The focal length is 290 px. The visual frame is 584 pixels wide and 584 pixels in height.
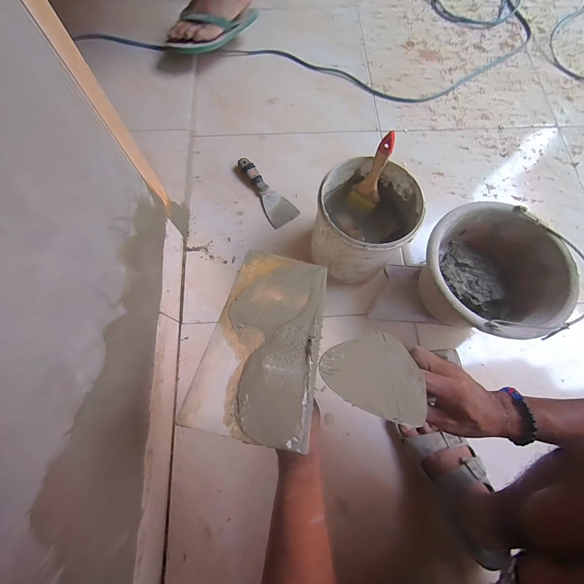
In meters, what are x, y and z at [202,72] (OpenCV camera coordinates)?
(-0.243, -0.597, 0.785)

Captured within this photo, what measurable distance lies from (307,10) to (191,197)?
68.7cm

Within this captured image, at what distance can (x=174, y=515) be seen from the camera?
500mm

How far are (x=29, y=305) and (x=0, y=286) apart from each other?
31 millimetres

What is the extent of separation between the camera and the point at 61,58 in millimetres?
305

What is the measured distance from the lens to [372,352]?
0.909 feet

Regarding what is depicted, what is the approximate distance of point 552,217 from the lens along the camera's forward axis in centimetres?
69.8

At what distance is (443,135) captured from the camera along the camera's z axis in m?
0.751

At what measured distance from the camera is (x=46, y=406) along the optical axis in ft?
0.872

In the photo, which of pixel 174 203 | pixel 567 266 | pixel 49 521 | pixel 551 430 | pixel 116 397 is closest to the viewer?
pixel 49 521

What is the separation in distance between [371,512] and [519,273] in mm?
522

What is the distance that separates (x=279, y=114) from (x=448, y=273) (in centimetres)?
58.2

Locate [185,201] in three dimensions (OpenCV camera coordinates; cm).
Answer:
(-24.8, -21.3, 67.5)

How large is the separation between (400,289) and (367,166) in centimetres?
26.9

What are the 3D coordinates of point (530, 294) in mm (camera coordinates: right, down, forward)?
(443, 5, 536)

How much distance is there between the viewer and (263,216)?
2.221 ft

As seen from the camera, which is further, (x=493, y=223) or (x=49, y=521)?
(x=493, y=223)

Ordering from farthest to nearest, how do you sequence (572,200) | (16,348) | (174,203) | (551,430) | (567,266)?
(572,200) → (174,203) → (567,266) → (551,430) → (16,348)

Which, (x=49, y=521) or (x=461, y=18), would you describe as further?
(x=461, y=18)

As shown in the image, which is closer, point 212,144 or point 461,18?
point 212,144

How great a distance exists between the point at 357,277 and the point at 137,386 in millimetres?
439

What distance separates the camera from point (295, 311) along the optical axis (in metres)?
0.256

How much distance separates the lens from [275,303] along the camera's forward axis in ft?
0.848
